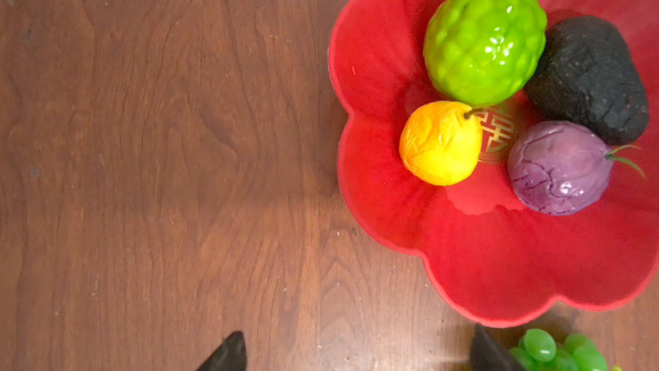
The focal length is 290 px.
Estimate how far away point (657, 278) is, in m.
0.235
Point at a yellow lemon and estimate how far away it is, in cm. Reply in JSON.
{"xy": [440, 144], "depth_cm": 17.9}
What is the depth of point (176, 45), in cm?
21.2
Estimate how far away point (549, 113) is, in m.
0.215
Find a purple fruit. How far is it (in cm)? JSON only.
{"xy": [557, 167], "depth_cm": 18.1}
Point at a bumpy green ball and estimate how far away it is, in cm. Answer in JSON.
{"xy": [485, 39], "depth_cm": 17.5}
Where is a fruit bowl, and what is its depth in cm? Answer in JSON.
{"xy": [536, 266], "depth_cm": 18.8}
